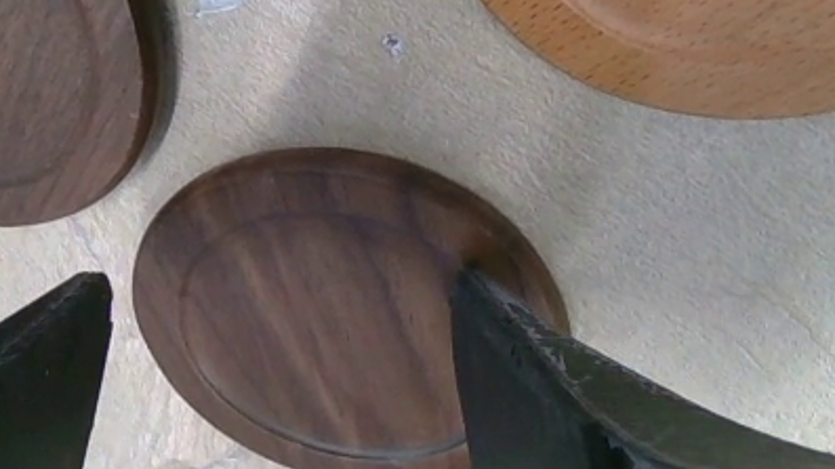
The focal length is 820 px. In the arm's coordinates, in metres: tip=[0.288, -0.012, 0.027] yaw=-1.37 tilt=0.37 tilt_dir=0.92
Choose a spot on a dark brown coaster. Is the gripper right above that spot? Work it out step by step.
Dark brown coaster: at (295, 274)
Where the gripper would land: (297, 255)
Offset right in the image ≈ -0.001 m
Offset up in the image ≈ -0.005 m
Image right, in the arm's axes = (cos(yaw), sin(yaw)) = (cos(-1.37), sin(-1.37)) = (0.199, -0.980)
Image up, in the arm's axes = (-sin(yaw), cos(yaw)) = (0.980, 0.199)
Move = offset right × image right + offset up × image up = -0.001 × (0.199, -0.980) + (-0.005) × (0.980, 0.199) = (-0.005, 0.000) m
New position = tip + move = (0.288, -0.012) + (-0.005, 0.000) = (0.283, -0.012) m
Distance to move = √((-0.005)² + 0.000²) = 0.005 m
Lined up (within 0.02 m)? 0.005 < 0.02, so yes
